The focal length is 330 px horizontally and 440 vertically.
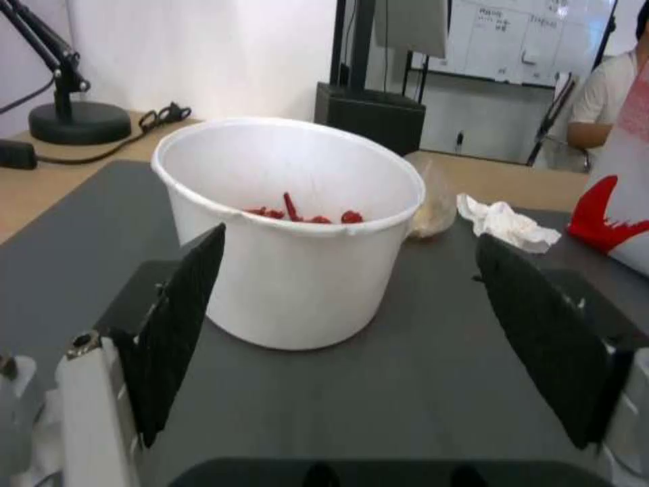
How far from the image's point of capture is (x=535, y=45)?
2.70m

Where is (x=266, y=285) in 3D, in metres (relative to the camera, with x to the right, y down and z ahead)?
(-0.040, 0.021, 0.221)

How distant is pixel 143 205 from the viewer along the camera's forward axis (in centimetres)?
39.4

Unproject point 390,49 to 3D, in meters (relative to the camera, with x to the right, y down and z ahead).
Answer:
(0.539, -1.205, 2.686)

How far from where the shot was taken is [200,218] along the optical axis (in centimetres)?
21.3

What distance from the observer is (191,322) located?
10.1cm

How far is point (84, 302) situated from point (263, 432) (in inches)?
6.87

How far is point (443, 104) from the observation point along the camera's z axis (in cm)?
302.5

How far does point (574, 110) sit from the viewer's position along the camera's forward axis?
6.272 feet

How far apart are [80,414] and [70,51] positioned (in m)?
0.66

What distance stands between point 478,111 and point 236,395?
338.0 centimetres

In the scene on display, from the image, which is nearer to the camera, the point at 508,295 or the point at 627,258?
the point at 508,295

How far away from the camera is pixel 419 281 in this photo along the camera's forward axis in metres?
0.35

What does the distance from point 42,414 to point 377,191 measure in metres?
0.32

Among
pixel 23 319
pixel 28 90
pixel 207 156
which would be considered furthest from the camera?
pixel 28 90

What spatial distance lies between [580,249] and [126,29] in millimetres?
902

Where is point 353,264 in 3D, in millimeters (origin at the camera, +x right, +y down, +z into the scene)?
(20, 10, 224)

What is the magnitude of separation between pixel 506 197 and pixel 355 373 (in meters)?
0.51

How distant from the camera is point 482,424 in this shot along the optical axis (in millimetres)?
232

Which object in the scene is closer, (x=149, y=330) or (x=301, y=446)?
(x=149, y=330)

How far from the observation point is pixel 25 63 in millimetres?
670

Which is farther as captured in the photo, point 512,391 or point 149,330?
point 512,391

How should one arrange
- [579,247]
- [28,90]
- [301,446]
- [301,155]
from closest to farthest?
[301,446], [301,155], [579,247], [28,90]
